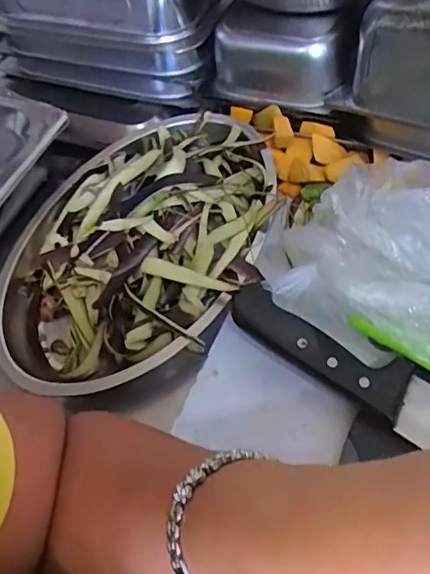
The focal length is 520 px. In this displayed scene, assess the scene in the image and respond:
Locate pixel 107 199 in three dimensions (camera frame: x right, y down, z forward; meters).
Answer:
(-0.088, -0.073, 0.430)

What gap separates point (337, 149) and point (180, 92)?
7.67 inches

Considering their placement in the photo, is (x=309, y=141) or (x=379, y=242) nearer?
(x=379, y=242)

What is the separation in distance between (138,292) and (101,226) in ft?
0.198

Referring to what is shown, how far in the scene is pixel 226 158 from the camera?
1.551 ft

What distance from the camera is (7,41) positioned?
0.601 metres

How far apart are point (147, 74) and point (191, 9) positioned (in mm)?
83

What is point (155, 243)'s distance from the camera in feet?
1.344

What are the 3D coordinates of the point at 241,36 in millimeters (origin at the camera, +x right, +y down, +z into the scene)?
(28, -260, 530)

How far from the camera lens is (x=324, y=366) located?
36.0cm

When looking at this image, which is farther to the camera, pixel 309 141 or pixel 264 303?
pixel 309 141

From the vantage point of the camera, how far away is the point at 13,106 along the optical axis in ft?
1.896

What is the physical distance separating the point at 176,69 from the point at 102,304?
285 millimetres

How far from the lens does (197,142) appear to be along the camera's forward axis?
1.548 ft

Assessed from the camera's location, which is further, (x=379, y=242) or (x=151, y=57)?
(x=151, y=57)

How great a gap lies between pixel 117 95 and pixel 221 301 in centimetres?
31.5

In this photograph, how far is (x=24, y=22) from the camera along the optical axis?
561mm

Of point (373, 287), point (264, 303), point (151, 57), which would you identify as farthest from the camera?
point (151, 57)

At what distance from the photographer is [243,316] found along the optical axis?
392 mm

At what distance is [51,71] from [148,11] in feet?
0.527

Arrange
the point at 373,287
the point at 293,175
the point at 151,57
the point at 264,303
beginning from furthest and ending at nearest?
the point at 151,57 > the point at 293,175 > the point at 264,303 > the point at 373,287

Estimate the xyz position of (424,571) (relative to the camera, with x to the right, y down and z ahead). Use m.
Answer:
(0.050, 0.068, 0.122)

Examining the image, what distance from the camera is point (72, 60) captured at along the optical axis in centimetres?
59.3
